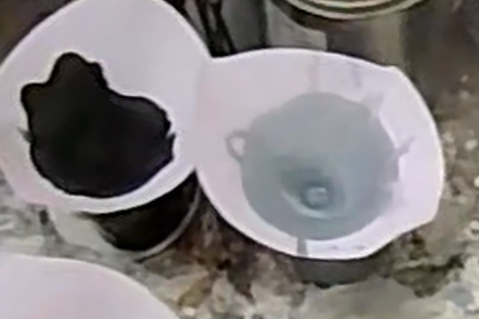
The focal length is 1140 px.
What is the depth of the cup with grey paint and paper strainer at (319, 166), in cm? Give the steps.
Endpoints: (193, 161), (445, 163)
True span: about 13.5 cm
Span in the image = sqrt((445 - 193)^2 + (163 - 161)^2) = 252 px
Distance from the camera = focal length * true span / span in the image = 1140 * 13.5 / 252 = 61.1 cm
